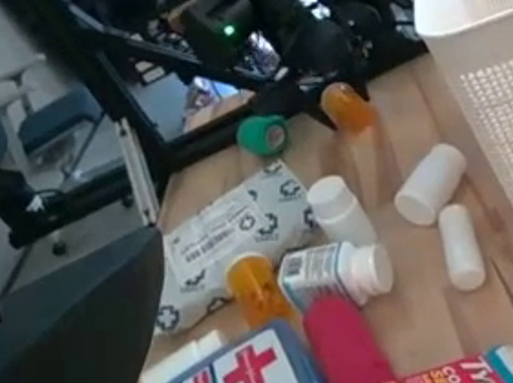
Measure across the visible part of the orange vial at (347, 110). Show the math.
Physical size ≈ 6.7 cm
Edges: (325, 88), (365, 128)
Size in pixels = √((365 - 325)² + (128 - 88)²) = 57 px
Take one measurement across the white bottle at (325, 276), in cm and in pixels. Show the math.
Physical size ≈ 8.8 cm
Edges: (280, 282), (391, 269)
Size in pixels = √((391 - 280)² + (282 - 269)²) = 112 px
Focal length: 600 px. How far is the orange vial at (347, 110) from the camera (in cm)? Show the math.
Distance = focal length · physical size / size in pixels = 600 · 6.7 / 57 = 70.5 cm
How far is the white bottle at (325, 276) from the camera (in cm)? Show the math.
Distance = focal length · physical size / size in pixels = 600 · 8.8 / 112 = 47.1 cm
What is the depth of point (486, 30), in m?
0.28
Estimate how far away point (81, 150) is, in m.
2.97
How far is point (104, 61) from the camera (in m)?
0.78
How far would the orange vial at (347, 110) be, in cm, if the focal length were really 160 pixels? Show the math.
Distance = focal length · physical size / size in pixels = 160 · 6.7 / 57 = 18.8 cm
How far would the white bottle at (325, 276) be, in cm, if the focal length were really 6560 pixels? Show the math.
Distance = focal length · physical size / size in pixels = 6560 · 8.8 / 112 = 515.4 cm
